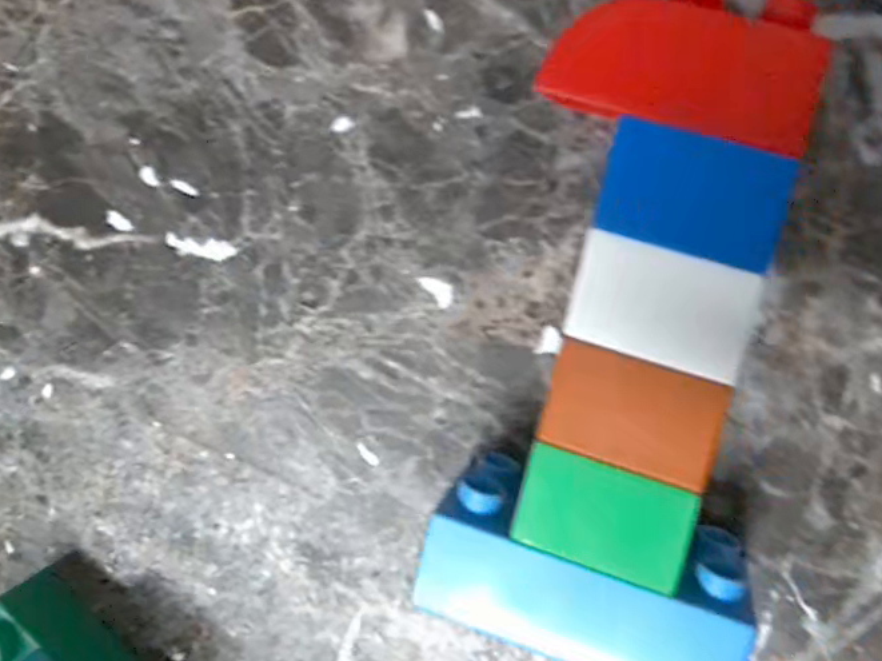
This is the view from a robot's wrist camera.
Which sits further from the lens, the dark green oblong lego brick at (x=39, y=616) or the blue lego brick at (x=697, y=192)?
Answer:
The dark green oblong lego brick
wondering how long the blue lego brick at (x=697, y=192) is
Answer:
0.031 metres
